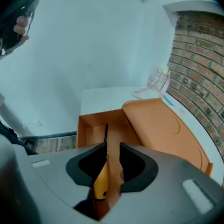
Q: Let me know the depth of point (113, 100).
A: 29 centimetres
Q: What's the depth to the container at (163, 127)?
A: 12 centimetres
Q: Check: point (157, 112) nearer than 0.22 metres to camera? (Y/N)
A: Y
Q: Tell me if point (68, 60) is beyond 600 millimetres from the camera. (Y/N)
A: N
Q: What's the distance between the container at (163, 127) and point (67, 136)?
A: 118 centimetres
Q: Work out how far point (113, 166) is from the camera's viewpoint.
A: 12 centimetres
